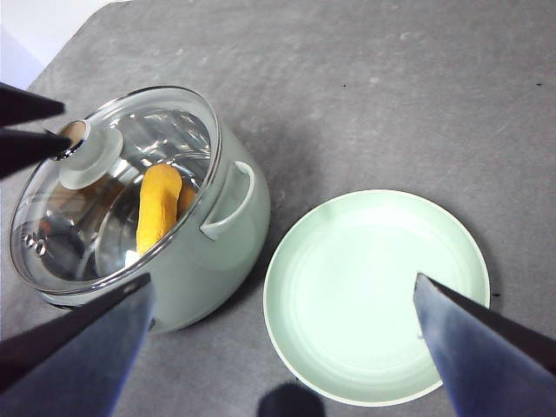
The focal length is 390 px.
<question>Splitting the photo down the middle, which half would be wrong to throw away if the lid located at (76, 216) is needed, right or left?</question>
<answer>Left</answer>
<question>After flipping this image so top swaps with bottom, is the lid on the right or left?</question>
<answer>Left</answer>
